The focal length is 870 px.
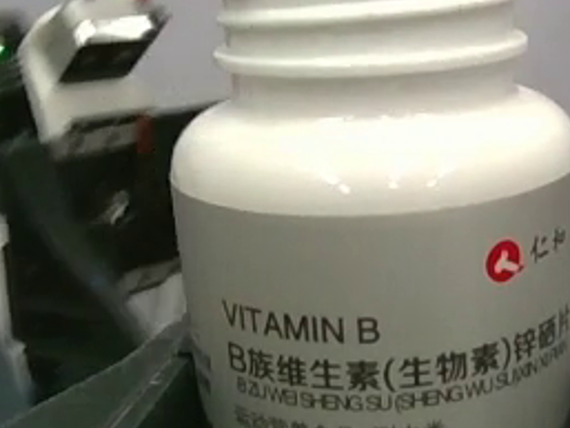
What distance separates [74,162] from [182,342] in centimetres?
32.9

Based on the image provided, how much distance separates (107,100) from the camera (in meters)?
0.446

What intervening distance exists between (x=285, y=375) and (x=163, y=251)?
1.306 ft

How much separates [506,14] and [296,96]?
1.00 inches

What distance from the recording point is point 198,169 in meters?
0.098

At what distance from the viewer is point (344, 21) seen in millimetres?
88

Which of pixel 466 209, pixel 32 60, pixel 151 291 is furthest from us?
pixel 151 291

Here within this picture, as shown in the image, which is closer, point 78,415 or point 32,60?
point 78,415

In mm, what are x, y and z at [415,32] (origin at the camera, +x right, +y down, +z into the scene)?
(14, -19, 89)

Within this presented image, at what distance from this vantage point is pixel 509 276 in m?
0.091

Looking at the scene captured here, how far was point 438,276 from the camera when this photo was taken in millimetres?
88

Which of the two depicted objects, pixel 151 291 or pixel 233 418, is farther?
pixel 151 291

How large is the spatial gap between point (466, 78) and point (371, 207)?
1.8cm

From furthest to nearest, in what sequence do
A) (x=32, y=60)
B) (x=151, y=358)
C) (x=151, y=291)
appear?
(x=151, y=291)
(x=32, y=60)
(x=151, y=358)

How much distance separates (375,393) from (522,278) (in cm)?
2.0

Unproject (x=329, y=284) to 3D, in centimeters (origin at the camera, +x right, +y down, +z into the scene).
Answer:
(0.5, 0.7, 9.0)

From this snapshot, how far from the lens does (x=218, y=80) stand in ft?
2.942

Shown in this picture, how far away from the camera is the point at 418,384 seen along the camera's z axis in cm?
9.2

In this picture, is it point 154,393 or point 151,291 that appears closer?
point 154,393

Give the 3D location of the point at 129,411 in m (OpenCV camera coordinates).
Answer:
(-0.016, 0.021, 0.096)

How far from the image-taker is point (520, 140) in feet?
0.301

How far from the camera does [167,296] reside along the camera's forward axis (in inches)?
19.26
